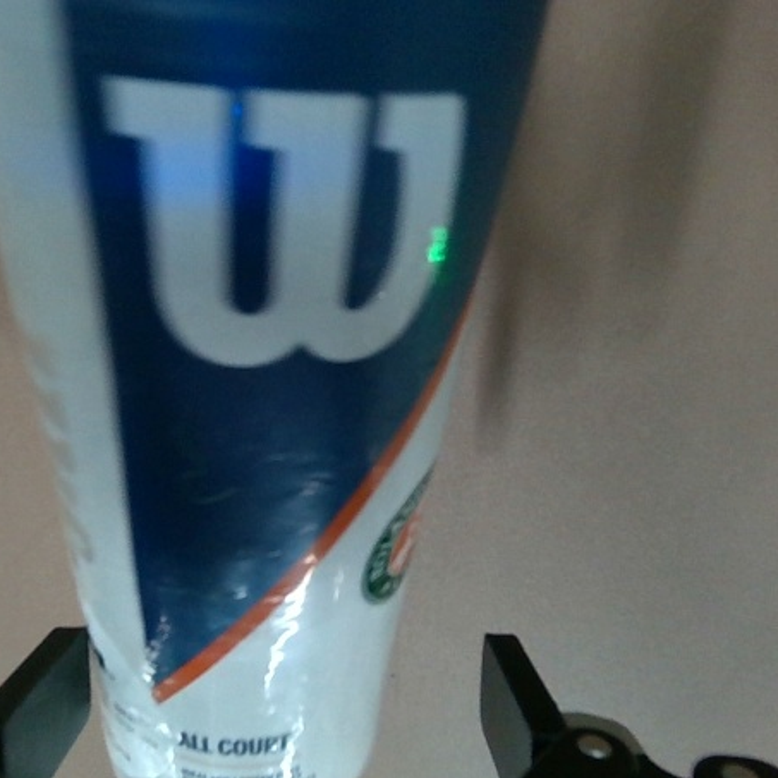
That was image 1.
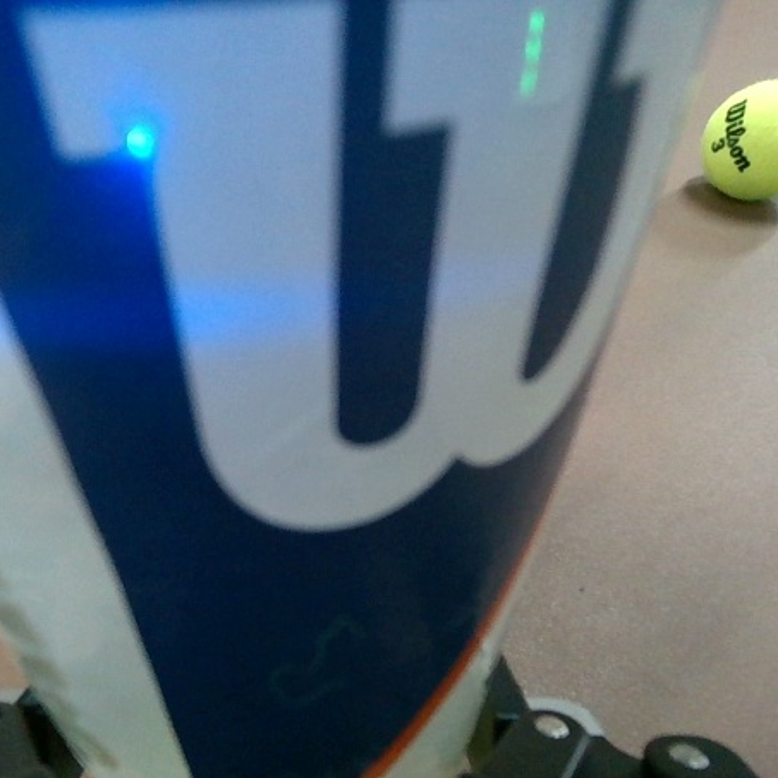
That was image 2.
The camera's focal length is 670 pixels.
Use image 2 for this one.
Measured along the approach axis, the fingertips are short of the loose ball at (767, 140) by 10.3 inches.
